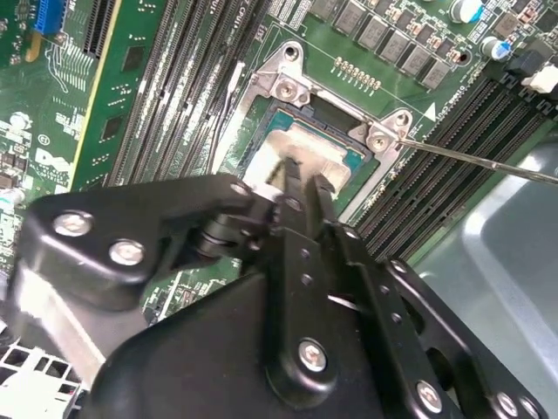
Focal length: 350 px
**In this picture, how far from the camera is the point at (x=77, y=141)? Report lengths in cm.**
16.0 centimeters.

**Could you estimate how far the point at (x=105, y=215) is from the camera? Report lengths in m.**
0.072 meters.

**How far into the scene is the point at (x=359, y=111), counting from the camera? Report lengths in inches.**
5.7 inches.

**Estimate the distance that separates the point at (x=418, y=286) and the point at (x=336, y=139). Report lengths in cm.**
7.3 centimeters.

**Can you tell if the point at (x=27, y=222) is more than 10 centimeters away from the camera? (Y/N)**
N.

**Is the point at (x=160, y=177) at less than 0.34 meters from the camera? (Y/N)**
Y.

